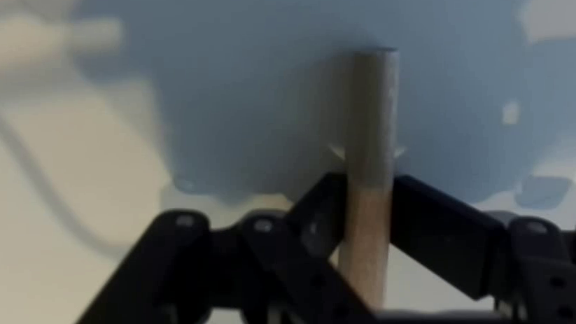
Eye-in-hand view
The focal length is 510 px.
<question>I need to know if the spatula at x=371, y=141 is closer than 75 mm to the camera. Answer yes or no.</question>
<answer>No.</answer>
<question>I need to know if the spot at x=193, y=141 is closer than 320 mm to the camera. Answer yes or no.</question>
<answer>Yes.</answer>
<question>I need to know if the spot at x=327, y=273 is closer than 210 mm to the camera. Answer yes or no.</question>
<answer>Yes.</answer>
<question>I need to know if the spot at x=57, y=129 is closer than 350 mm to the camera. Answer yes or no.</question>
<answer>Yes.</answer>
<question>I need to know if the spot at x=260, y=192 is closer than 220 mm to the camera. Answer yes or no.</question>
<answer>Yes.</answer>
